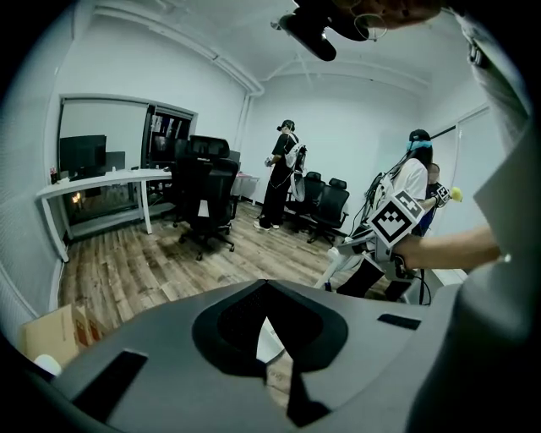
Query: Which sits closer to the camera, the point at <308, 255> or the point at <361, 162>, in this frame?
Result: point at <308, 255>
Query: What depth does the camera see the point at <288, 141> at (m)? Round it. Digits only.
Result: 1.6
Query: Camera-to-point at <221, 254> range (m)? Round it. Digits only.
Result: 1.4
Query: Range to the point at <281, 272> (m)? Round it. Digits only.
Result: 1.3
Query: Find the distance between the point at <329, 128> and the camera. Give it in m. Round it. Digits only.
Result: 2.1
